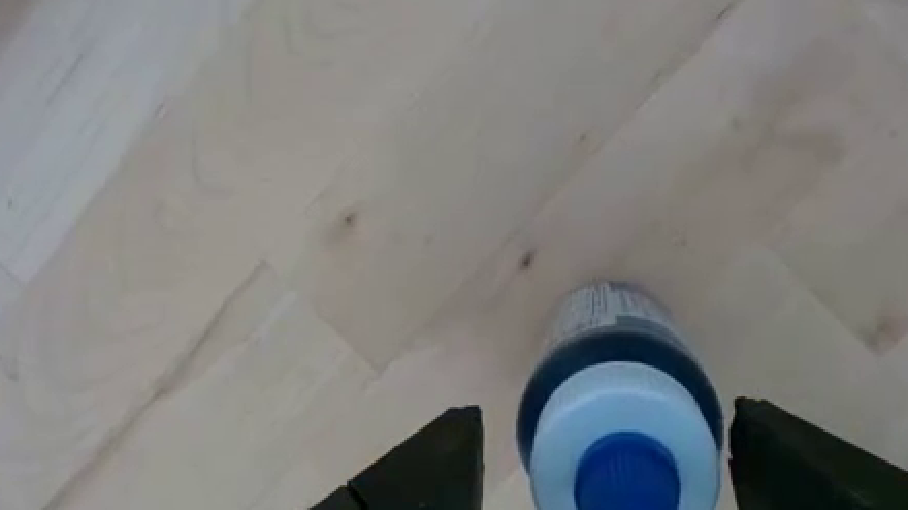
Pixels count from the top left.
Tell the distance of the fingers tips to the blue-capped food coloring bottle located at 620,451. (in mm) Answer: 21 mm in a straight line.
